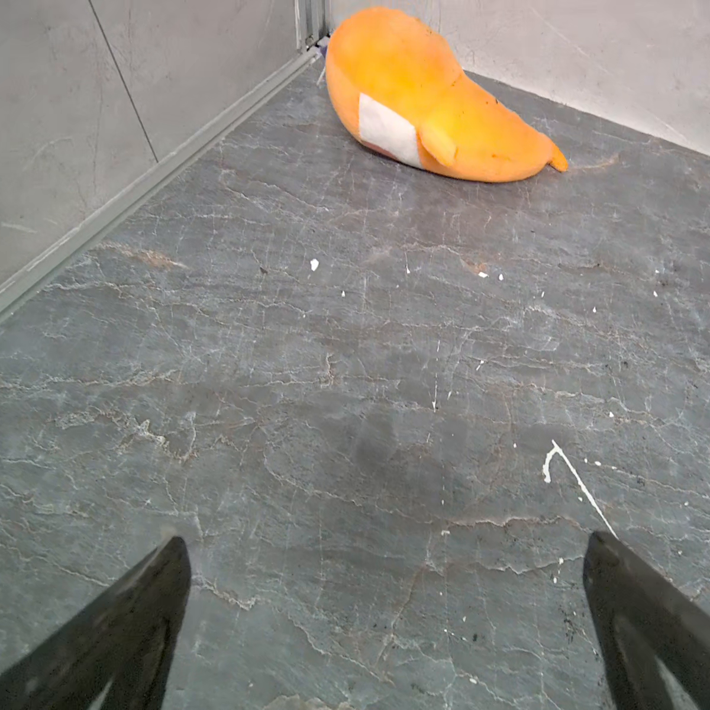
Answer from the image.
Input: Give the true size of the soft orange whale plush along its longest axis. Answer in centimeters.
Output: 17.5 centimetres
